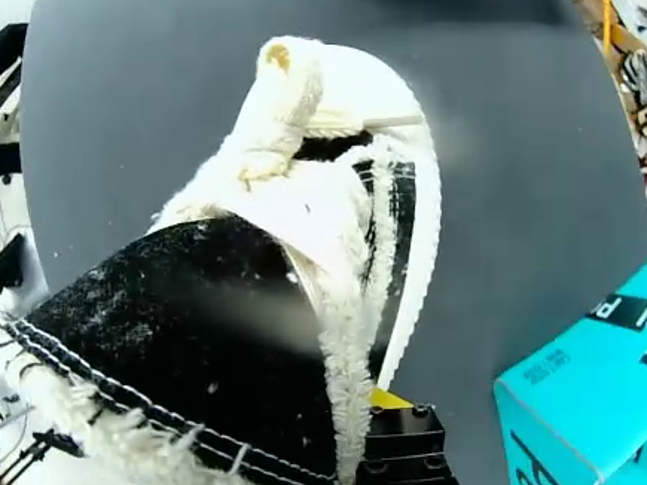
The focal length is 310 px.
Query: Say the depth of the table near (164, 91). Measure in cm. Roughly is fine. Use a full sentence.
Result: The table near (164, 91) is at a depth of 22 cm.
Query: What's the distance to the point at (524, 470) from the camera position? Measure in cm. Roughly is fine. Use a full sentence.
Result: The point at (524, 470) has a depth from the camera of 20 cm.
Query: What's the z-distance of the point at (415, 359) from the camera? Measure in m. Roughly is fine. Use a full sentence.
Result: Measured from the camera, the point at (415, 359) is 0.24 m away.
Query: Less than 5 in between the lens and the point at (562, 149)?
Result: no
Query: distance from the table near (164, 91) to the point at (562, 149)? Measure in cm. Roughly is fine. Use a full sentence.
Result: A straight line from the table near (164, 91) to the point at (562, 149) would be 36 cm long.
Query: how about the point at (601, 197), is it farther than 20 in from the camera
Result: no
